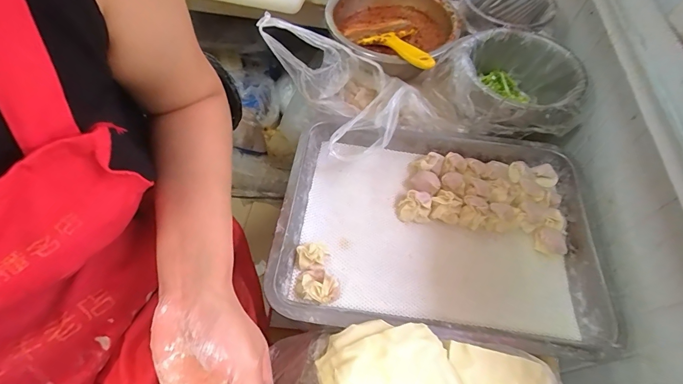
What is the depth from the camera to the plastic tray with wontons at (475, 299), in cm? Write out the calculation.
Edges: (263, 280), (617, 319)
True span across the view ≈ 40.5 cm
Apparent span = √((617 − 263)² + (319 − 280)²) = 356 px
Focal length ≈ 370 px
Depth = focal length × true span ÷ apparent span = 370 × 40.5 ÷ 356 = 42.1 cm
